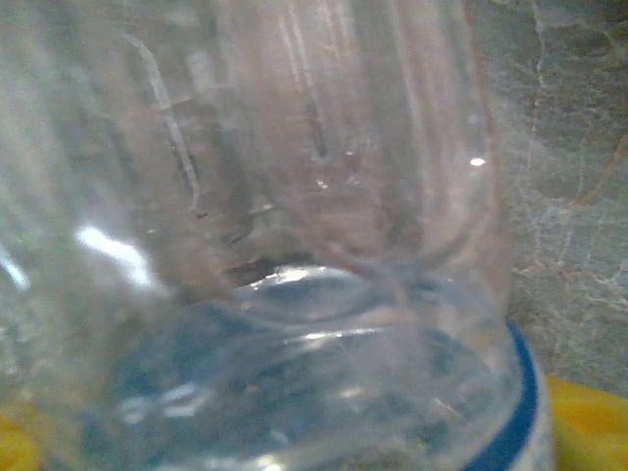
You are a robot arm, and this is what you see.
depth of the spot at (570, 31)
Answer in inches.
I'd say 2.9 in.
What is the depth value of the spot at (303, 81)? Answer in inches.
Approximately 3.0 in.
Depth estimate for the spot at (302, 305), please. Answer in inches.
The camera is 3.3 in from the spot at (302, 305).
